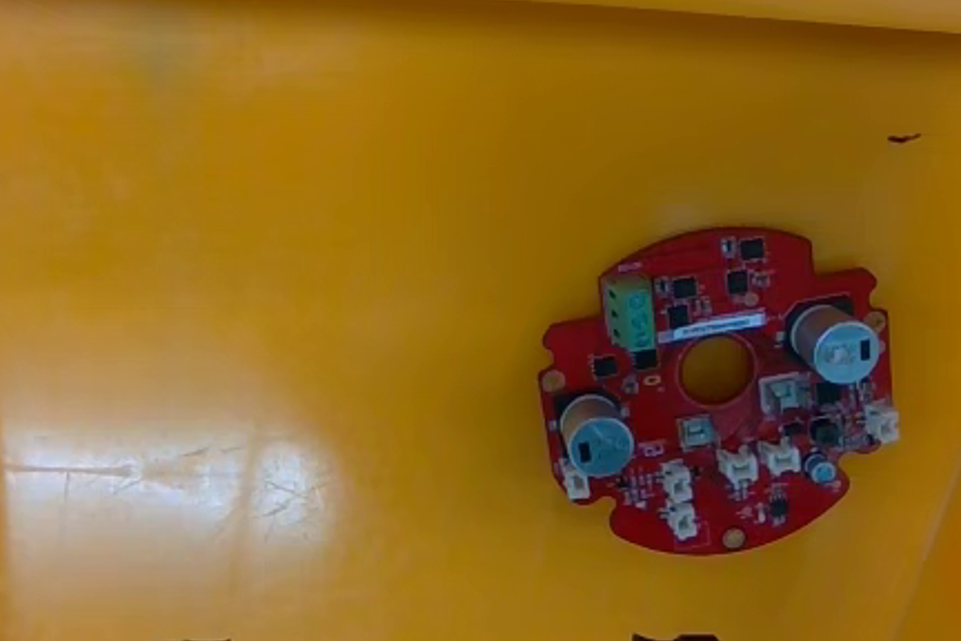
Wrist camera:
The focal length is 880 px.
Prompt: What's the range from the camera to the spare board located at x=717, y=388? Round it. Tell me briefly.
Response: The spare board located at x=717, y=388 sits about 0.23 m away.

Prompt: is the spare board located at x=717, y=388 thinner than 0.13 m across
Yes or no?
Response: Yes.

